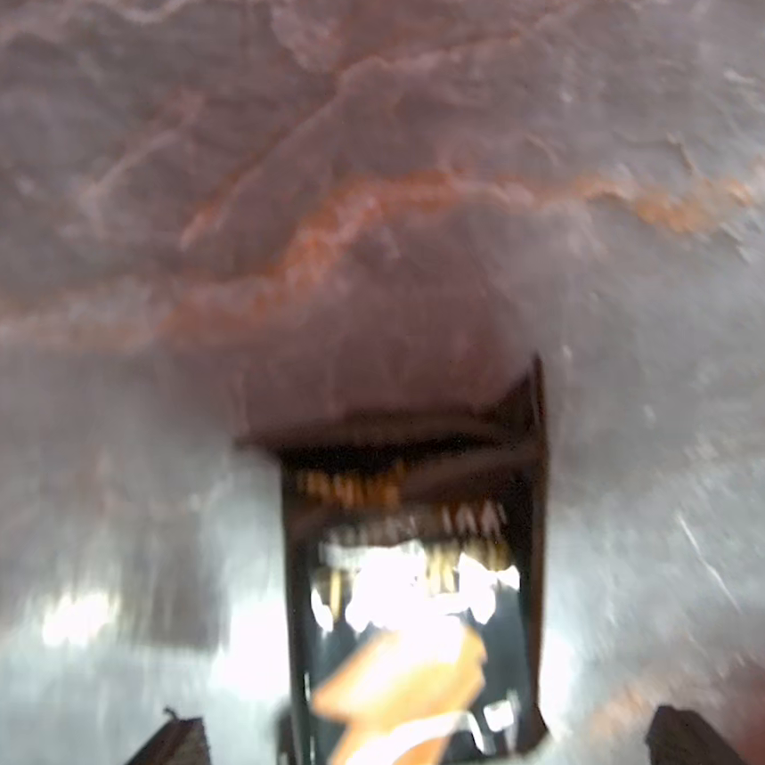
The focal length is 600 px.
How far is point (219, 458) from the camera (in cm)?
9.9
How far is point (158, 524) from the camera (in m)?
0.100
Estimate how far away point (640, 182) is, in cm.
10.1
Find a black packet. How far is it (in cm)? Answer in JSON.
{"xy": [411, 492], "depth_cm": 8.6}
